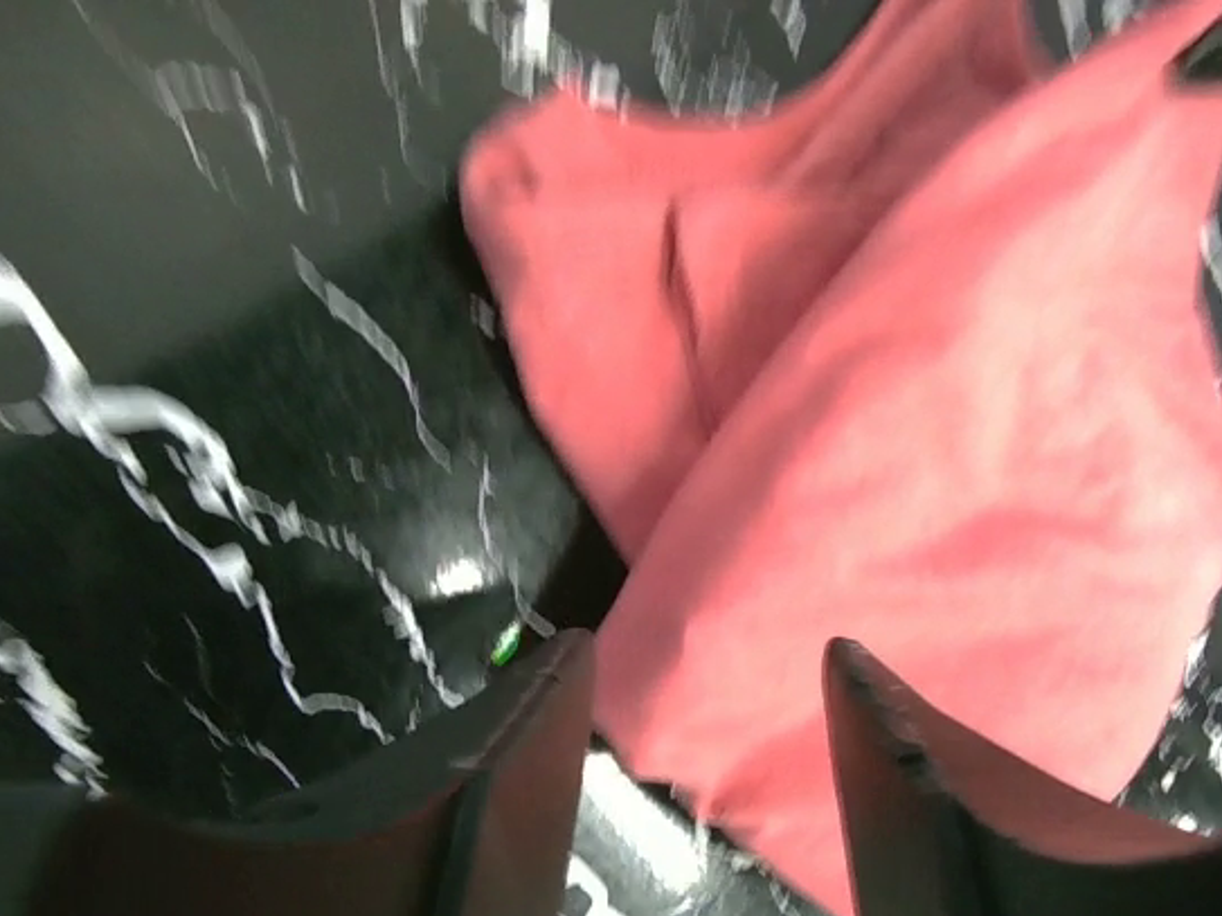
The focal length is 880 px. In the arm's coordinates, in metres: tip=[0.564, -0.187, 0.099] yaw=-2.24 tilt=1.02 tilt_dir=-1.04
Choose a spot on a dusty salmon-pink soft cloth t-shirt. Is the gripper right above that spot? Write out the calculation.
Dusty salmon-pink soft cloth t-shirt: at (867, 358)
Spot straight below the gripper: (600, 647)
Gap right in the picture: about 0.061 m
Gap up in the picture: about 0.069 m
Picture right, in the arm's axes = (cos(yaw), sin(yaw)) = (cos(-2.24), sin(-2.24)) = (-0.620, -0.784)
Picture up, in the arm's axes = (-sin(yaw), cos(yaw)) = (0.784, -0.620)
Move = gap right * picture right + gap up * picture up = 0.061 * (-0.620, -0.784) + 0.069 * (0.784, -0.620) = (0.016, -0.091) m
Target = tip + move = (0.564, -0.187) + (0.016, -0.091) = (0.580, -0.278) m
Length of the move = sqrt(0.016^2 + (-0.091)^2) = 0.092 m
Lined up (within 0.02 m)? 0.092 >= 0.02, so no
